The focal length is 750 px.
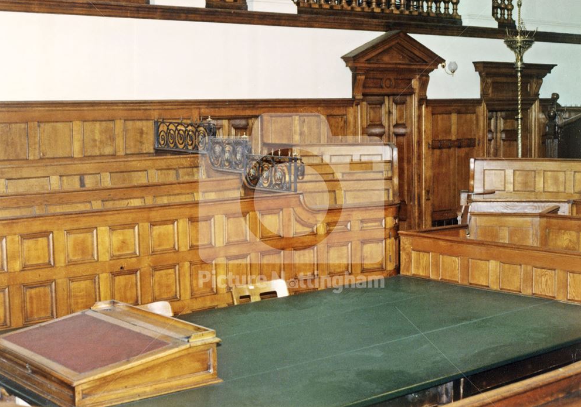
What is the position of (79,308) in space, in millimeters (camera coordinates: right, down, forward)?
(-1453, 723, 5155)

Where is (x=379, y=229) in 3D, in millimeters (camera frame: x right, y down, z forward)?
(784, 232, 6585)

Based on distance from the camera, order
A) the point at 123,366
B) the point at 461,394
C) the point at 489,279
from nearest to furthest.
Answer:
1. the point at 123,366
2. the point at 461,394
3. the point at 489,279

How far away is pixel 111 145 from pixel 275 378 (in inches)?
242

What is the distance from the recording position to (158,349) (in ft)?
8.79

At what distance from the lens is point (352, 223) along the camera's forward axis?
6.42m

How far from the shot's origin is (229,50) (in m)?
9.27

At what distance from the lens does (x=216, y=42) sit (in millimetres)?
9164

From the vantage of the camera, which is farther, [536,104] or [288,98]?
[536,104]

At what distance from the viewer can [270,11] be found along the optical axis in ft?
31.6

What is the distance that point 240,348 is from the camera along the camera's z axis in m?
3.20

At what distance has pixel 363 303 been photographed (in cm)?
395

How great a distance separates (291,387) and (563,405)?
94 cm

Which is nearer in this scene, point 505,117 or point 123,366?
point 123,366

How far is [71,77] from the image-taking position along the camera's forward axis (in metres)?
8.17

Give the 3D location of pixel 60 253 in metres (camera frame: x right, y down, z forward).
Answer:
(-1.56, 0.34, 5.08)

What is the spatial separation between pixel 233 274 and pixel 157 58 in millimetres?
3839

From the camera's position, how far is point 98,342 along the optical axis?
9.30 ft

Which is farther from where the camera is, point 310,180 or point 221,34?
point 221,34

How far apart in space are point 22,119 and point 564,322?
20.1 ft

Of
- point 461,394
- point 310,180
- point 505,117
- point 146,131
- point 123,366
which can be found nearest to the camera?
point 123,366

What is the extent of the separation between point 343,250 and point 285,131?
366 centimetres

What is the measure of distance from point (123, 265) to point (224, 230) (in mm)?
841
